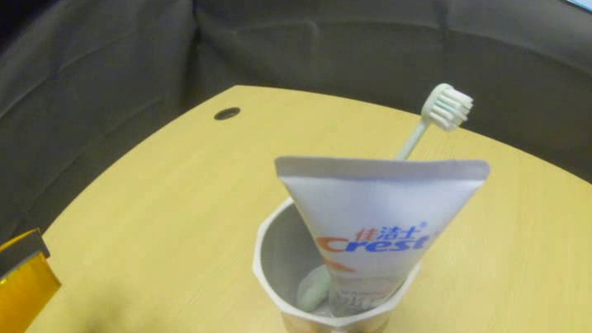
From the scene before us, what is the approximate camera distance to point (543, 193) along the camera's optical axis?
1.032 ft

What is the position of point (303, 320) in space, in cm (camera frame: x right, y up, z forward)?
(0.1, -8.1, 10.5)

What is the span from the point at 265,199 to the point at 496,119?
1.389 ft

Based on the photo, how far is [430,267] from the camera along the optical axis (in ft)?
0.865

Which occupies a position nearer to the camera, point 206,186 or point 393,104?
point 206,186

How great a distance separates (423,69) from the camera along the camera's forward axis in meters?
0.416

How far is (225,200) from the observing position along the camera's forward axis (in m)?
0.409

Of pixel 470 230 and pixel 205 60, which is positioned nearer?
pixel 470 230

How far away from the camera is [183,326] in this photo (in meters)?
0.246

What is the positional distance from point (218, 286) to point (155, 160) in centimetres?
40.7

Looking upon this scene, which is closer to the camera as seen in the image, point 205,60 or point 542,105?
point 542,105

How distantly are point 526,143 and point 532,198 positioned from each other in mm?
113

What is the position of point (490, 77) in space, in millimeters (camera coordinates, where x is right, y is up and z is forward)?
(303, 196, 335)

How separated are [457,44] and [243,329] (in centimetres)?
56.1

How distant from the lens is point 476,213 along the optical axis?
315 mm

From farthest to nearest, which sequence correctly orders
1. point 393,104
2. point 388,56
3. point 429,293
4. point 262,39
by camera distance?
1. point 262,39
2. point 393,104
3. point 388,56
4. point 429,293

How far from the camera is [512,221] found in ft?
0.959

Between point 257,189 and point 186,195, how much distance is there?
5.31 inches

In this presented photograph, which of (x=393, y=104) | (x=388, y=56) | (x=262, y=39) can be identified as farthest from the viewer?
(x=262, y=39)

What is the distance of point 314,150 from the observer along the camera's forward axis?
47.9 centimetres

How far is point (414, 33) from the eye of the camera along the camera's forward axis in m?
0.385

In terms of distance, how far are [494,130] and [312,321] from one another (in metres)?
0.470

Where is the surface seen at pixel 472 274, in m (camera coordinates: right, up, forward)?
(0.212, -0.139, 0.241)
